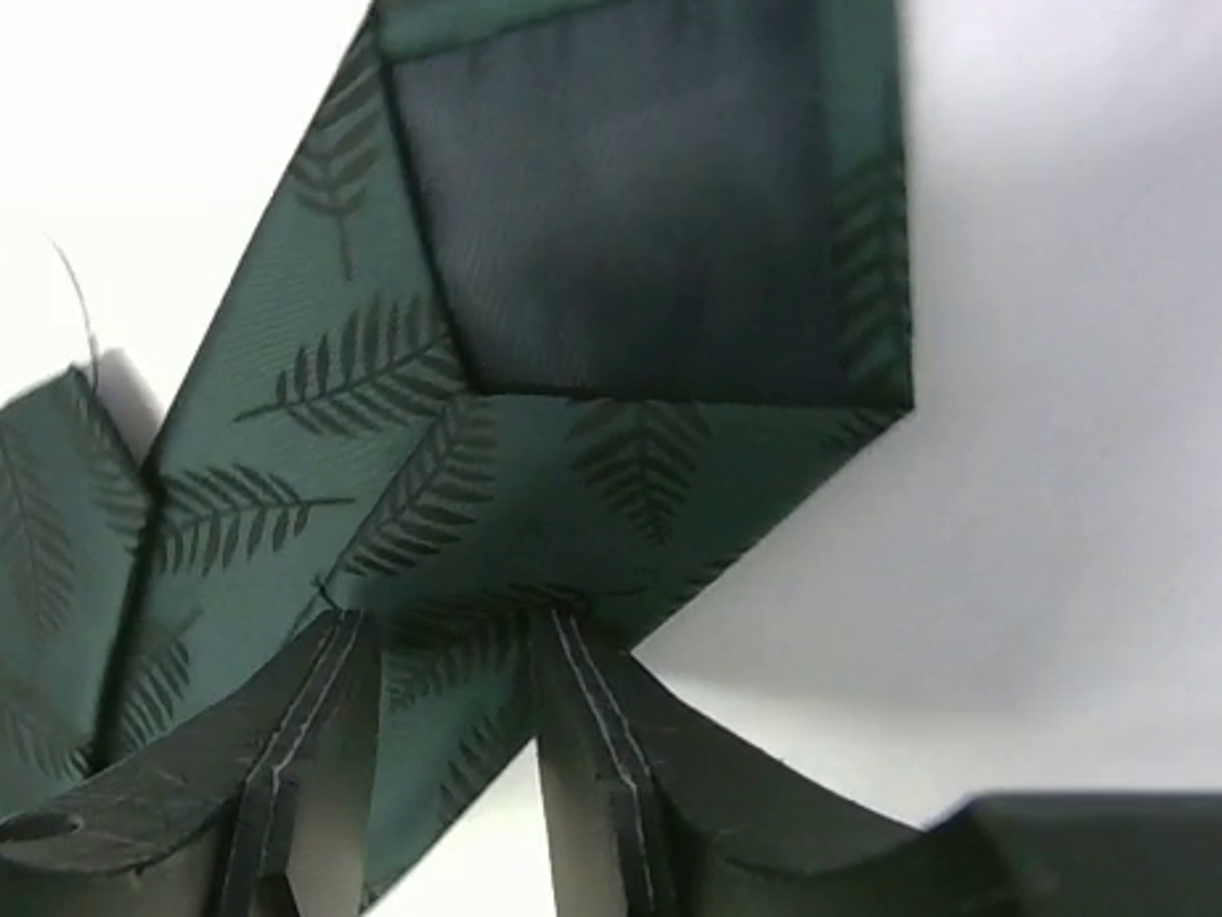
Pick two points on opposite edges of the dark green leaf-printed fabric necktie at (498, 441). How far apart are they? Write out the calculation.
Actual size ≈ 7.6 cm
Edges: (274, 197), (661, 618)
Size in the image = sqrt((661 - 274)^2 + (618 - 197)^2) = 572 px
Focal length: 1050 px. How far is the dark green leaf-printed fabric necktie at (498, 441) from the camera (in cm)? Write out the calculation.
Depth = focal length * actual size / size in the image = 1050 * 7.6 / 572 = 14.0 cm
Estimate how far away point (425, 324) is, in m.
0.132
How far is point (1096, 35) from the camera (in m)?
0.107
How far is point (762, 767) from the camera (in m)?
0.087
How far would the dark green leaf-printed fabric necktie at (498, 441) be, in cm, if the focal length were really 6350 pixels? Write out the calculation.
Depth = focal length * actual size / size in the image = 6350 * 7.6 / 572 = 84.4 cm
